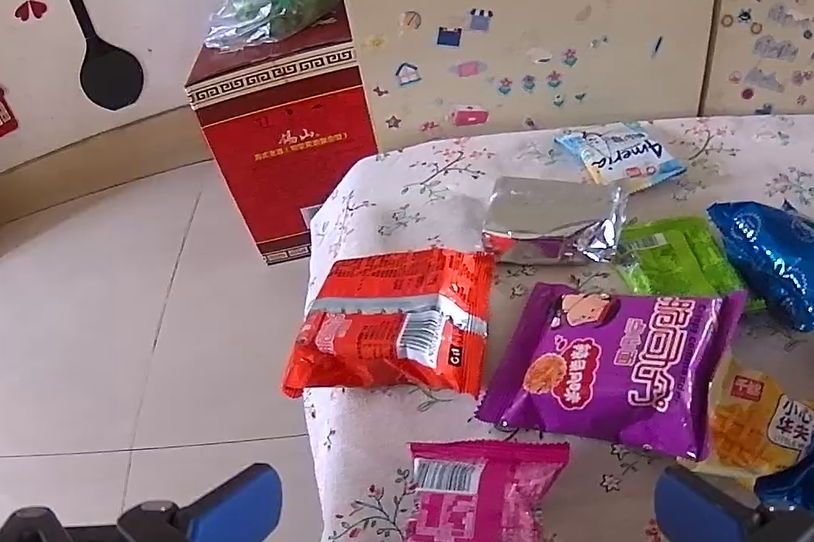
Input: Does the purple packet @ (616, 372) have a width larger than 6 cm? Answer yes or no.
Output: yes
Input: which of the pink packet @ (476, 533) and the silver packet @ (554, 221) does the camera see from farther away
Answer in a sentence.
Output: In this photo, of the pink packet @ (476, 533) and the silver packet @ (554, 221), the more distant one is the silver packet.
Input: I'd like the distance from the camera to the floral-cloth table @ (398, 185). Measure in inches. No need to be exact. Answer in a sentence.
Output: Measured from the camera, the floral-cloth table @ (398, 185) is 16 in away.
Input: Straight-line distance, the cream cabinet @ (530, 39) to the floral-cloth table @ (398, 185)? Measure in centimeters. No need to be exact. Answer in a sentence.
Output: The direct distance between the cream cabinet @ (530, 39) and the floral-cloth table @ (398, 185) works out to 15 cm.
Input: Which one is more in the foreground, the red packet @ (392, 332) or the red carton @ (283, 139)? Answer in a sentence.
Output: Of the red packet @ (392, 332) and the red carton @ (283, 139), the one in front from the camera's view is the red packet.
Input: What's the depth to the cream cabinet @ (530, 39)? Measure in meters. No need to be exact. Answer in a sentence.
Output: The z-distance from the camera to the cream cabinet @ (530, 39) is 0.38 m.
